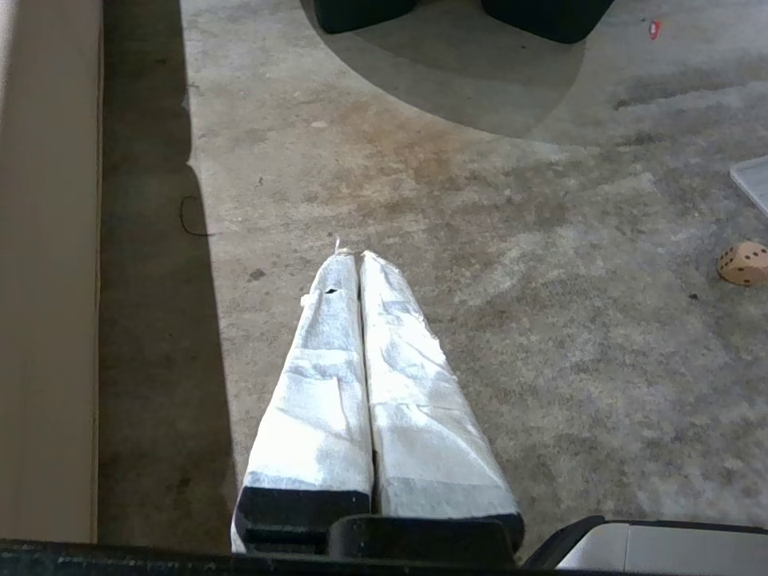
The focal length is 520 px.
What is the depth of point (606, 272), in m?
0.824
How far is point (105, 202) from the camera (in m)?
0.902
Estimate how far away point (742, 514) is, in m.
0.653
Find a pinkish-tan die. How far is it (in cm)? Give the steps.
Position in the image: (745, 261)
Edge pixels: (740, 284), (751, 242)
Apparent span = √((751 − 740)² + (284 − 242)²) = 43 px
Actual span ≈ 6.5 cm
Distance from the camera = focal length × actual span / apparent span = 520 × 6.5 / 43 = 78.6 cm
